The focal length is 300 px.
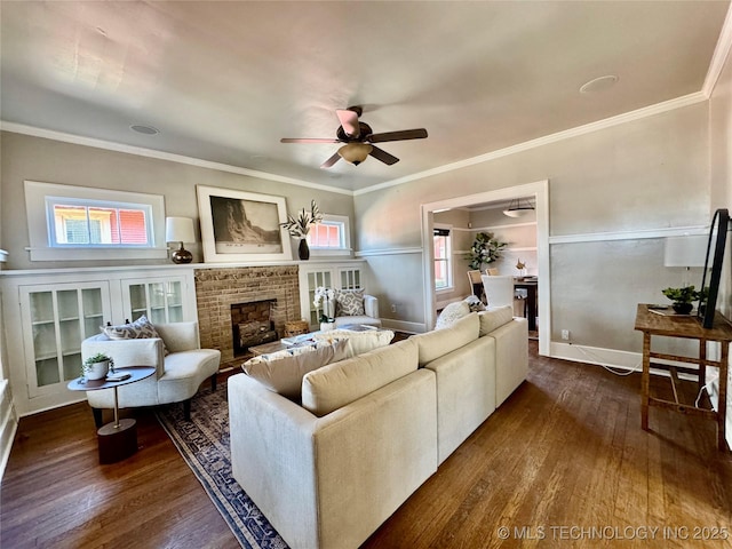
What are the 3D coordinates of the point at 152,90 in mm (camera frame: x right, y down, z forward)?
(-1691, -1455, 2371)

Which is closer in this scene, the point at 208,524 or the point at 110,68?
the point at 208,524

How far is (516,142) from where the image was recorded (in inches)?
149

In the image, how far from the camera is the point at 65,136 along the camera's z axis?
3.06 meters

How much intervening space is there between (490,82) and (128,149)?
3892 millimetres

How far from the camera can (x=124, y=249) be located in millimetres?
3428

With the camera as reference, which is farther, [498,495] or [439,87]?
[439,87]

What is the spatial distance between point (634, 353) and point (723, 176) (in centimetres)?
186

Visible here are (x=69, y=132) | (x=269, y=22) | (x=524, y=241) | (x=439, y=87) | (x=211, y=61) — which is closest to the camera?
(x=269, y=22)

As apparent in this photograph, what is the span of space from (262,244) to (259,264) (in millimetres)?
380

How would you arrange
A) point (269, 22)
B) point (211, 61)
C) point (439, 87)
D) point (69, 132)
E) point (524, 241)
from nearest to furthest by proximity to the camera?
point (269, 22) < point (211, 61) < point (439, 87) < point (69, 132) < point (524, 241)

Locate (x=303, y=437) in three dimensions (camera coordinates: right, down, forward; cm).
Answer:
(-25, 65, 119)

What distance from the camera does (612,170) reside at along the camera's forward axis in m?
3.29

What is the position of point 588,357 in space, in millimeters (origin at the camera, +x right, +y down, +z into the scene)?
(2642, 985, 3553)

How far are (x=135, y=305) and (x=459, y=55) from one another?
3.99 m

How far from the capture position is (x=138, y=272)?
338 centimetres

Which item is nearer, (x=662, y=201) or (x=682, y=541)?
(x=682, y=541)

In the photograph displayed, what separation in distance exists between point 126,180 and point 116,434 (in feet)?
9.17

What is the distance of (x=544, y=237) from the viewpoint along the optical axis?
3744 millimetres

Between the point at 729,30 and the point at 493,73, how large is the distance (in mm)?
1386

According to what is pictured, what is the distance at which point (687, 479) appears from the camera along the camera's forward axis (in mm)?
1720

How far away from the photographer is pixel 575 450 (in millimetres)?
2033

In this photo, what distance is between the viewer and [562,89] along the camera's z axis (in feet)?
8.55
